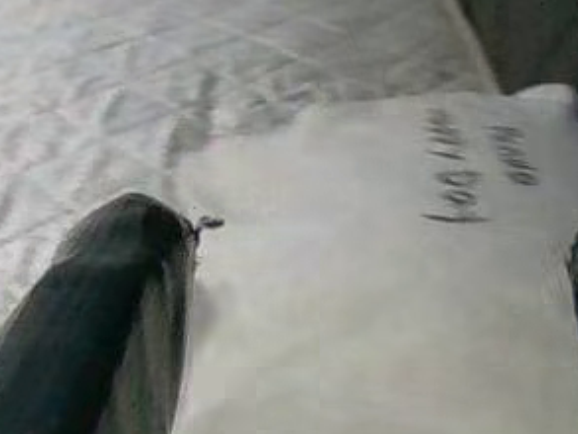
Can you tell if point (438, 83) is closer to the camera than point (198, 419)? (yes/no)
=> No
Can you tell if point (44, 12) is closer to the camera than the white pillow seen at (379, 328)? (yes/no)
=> No
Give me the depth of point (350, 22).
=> 104.6cm
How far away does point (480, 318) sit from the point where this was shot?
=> 36.5cm
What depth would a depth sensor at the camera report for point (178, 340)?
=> 9.5cm
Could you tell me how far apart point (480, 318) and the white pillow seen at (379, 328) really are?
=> 4.6cm
